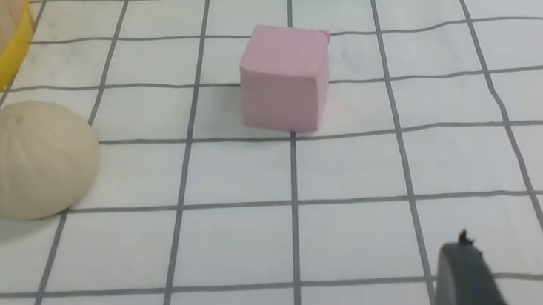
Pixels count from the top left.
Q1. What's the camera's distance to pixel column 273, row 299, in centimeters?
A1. 24.4 centimeters

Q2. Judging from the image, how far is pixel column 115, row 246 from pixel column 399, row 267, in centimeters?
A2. 11.0 centimeters

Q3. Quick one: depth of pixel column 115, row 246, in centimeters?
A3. 26.5 centimeters

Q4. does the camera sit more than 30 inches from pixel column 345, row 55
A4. No

